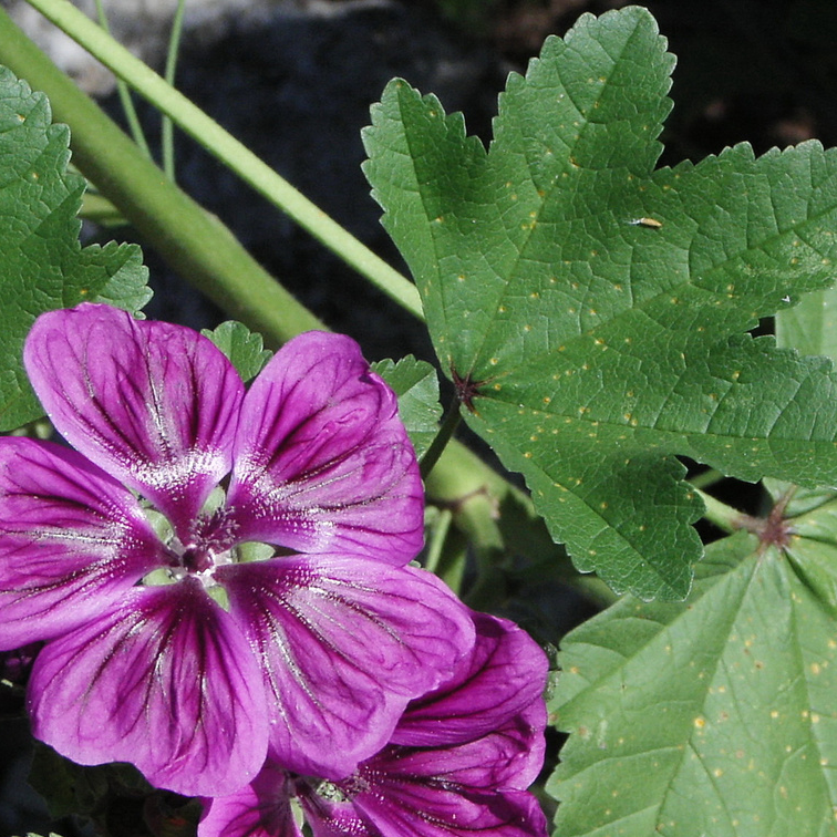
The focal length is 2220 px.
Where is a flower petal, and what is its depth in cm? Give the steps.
Location: (343, 649)
Endpoints: (267, 685), (457, 598)
Apparent size = √((457 − 267)² + (685 − 598)²) = 209 px
Real size ≈ 2.1 cm
Depth = focal length × real size / apparent size = 2220 × 2.1 / 209 = 22.3 cm
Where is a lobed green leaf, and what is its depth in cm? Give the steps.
Location: (628, 296)
Endpoints: (396, 80), (762, 476)
Apparent size = √((762 − 396)² + (476 − 80)²) = 539 px
Real size ≈ 5.9 cm
Depth = focal length × real size / apparent size = 2220 × 5.9 / 539 = 24.3 cm
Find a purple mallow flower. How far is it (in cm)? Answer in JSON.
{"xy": [200, 555], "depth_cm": 22.8}
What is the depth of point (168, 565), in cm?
22.6
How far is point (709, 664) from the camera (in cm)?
27.3
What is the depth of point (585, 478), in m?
0.238
